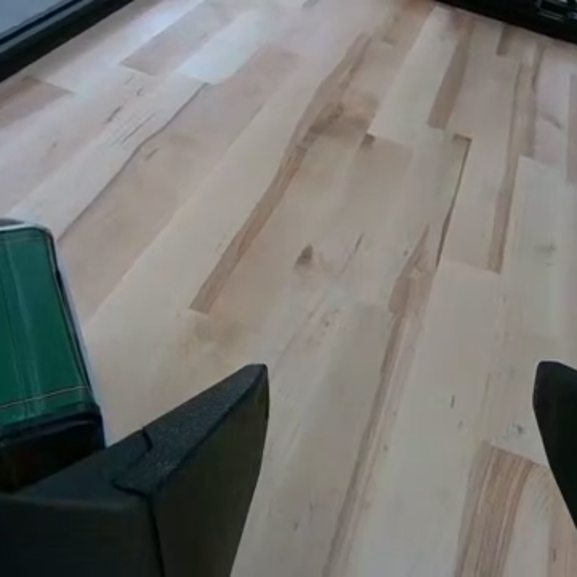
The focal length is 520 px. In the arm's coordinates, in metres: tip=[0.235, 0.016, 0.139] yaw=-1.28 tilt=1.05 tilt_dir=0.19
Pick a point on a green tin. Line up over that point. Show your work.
Green tin: at (37, 423)
Where the gripper would land: (322, 556)
Offset right in the image ≈ -0.088 m
Offset up in the image ≈ 0.005 m
Image right, in the arm's axes = (cos(yaw), sin(yaw)) = (cos(-1.28), sin(-1.28)) = (0.287, -0.958)
Image up, in the arm's axes = (-sin(yaw), cos(yaw)) = (0.958, 0.287)
Move = offset right * image right + offset up * image up = -0.088 * (0.287, -0.958) + 0.005 * (0.958, 0.287) = (-0.020, 0.086) m
Goal = tip + move = (0.235, 0.016) + (-0.020, 0.086) = (0.215, 0.102) m
Distance to move = sqrt((-0.020)^2 + 0.086^2) = 0.088 m
Already lined up (within 0.02 m)? 0.088 >= 0.02, so no
